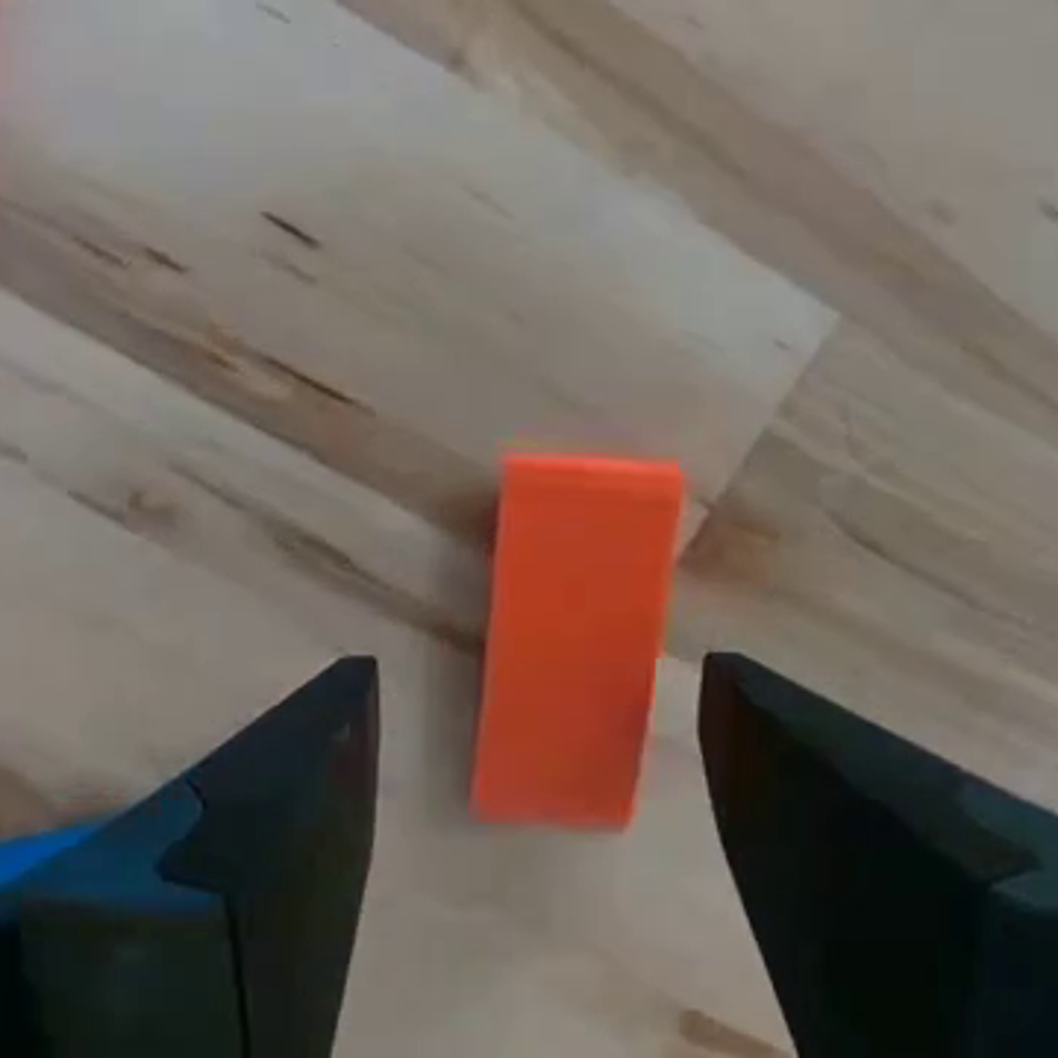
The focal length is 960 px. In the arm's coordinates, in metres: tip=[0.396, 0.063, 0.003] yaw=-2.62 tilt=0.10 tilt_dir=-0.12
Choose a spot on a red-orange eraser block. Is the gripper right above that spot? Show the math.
Red-orange eraser block: at (592, 509)
Going straight down, the gripper lands at: (555, 682)
Offset right in the image ≈ 0.004 m
Offset up in the image ≈ 0.021 m
Image right, in the arm's axes = (cos(yaw), sin(yaw)) = (cos(-2.62), sin(-2.62)) = (-0.867, -0.498)
Image up, in the arm's axes = (-sin(yaw), cos(yaw)) = (0.498, -0.867)
Move = offset right × image right + offset up × image up = 0.004 × (-0.867, -0.498) + 0.021 × (0.498, -0.867) = (0.007, -0.020) m
Target = tip + move = (0.396, 0.063) + (0.007, -0.020) = (0.403, 0.043) m
Distance to move = √(0.007² + (-0.020)²) = 0.021 m
Lined up (within 0.02 m)? 0.021 ≥ 0.02, so no
